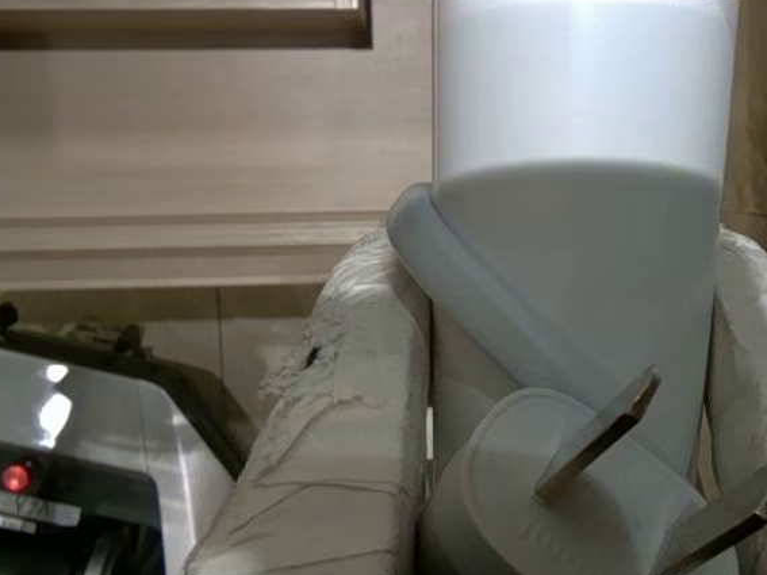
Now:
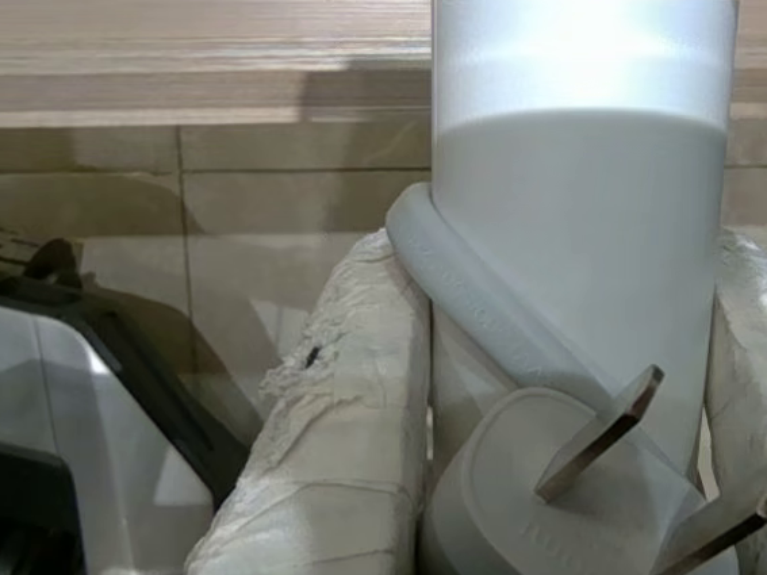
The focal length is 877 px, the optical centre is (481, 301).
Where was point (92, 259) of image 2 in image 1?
[151, 337]
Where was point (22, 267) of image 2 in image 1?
[111, 344]
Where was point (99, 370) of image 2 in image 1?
[178, 416]
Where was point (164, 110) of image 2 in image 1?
[257, 277]
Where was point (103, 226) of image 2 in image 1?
[163, 313]
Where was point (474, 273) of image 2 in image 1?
moved
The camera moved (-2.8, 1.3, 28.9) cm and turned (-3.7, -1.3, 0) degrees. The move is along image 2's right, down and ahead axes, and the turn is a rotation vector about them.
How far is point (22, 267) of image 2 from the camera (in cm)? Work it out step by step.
Match in image 1: (111, 344)
Lens distortion: small
Without the rotation = (111, 344) rotated by (3.7, 1.3, 0) degrees = (135, 287)
Parallax in x = 135 - 22 = 113 px
Pixels from centre = 135 - 481 = -346 px
Depth = (focal length · move right - pixels from centre · move ahead) / parallax = (877 · (-2.8) - (-346) · 28.9) / 113 = (-2455.6 - (-9999.4)) / 113 = 7543.8 / 113 = 66.8 cm
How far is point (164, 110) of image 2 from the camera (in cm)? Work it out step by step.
Match in image 1: (257, 277)
Lens distortion: small
Without the rotation = (257, 277) rotated by (3.7, 1.3, 0) degrees = (277, 220)
Parallax in x = 277 - 164 = 113 px
Pixels from centre = 277 - 481 = -204 px
Depth = (focal length · move right - pixels from centre · move ahead) / parallax = (877 · (-2.8) - (-204) · 28.9) / 113 = (-2455.6 - (-5895.6)) / 113 = 3440 / 113 = 30.4 cm
